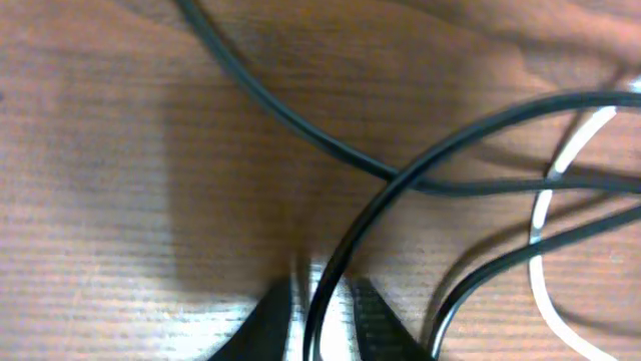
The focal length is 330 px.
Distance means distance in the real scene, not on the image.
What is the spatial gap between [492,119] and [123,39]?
99 mm

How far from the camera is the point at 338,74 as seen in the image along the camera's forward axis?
8.6cm

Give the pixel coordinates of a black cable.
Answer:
(344, 256)

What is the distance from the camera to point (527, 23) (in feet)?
0.291

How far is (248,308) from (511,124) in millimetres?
94

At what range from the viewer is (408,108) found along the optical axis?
3.53 inches

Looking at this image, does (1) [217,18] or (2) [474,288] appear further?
(2) [474,288]

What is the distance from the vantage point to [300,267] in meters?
0.096

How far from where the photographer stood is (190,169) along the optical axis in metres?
0.086

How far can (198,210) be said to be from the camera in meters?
0.089

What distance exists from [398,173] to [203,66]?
0.059 metres

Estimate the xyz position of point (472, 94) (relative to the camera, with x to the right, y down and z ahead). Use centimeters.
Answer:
(4.2, -2.4, 9.1)

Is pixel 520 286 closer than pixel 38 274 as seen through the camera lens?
No

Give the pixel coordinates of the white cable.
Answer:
[541,216]

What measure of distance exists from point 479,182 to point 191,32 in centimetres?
8.9

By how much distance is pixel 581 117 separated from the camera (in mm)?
97

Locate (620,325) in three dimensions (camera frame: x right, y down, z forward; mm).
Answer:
(107, 52, 116)

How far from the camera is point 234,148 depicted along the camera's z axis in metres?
0.086
